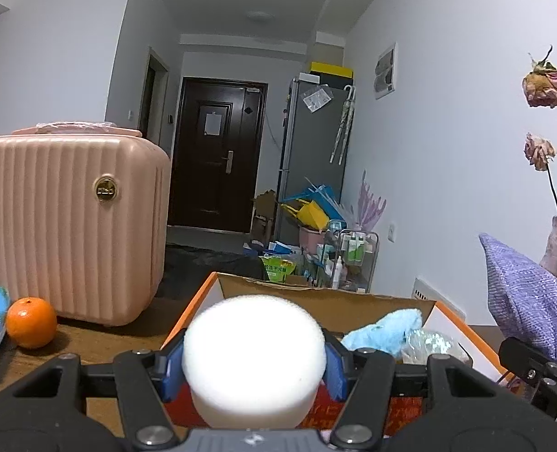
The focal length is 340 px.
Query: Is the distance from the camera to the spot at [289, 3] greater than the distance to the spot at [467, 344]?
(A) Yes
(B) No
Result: (A) Yes
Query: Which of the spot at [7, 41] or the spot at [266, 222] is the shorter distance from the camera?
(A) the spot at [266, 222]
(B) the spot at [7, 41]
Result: (B) the spot at [7, 41]
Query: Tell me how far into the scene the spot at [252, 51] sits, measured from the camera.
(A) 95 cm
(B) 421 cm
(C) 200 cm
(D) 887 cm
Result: (B) 421 cm
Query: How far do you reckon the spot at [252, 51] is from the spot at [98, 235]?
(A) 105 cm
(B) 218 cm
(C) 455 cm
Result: (C) 455 cm
